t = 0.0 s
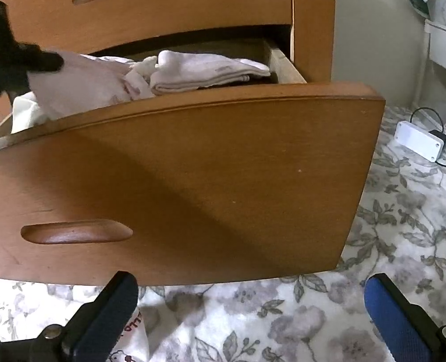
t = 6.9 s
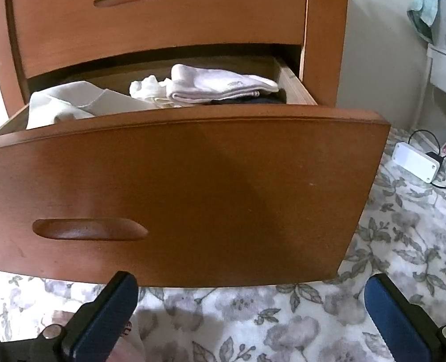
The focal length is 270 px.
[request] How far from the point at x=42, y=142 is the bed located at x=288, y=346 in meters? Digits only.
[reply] 0.313
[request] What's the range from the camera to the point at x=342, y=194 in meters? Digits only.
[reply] 0.151
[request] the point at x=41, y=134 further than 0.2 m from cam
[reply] No
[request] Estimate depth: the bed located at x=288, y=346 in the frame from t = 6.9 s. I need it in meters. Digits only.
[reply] 0.269
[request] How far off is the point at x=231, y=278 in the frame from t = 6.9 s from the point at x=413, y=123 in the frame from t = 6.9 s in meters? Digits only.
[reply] 0.819
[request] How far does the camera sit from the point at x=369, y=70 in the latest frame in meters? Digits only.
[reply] 0.629
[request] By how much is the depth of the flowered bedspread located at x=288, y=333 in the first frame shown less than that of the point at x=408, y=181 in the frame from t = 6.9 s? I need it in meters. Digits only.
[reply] 0.223
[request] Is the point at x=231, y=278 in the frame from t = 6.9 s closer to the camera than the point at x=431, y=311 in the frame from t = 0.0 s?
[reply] Yes
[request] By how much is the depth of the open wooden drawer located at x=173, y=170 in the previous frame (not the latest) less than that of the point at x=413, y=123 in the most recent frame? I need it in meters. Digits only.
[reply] 0.564
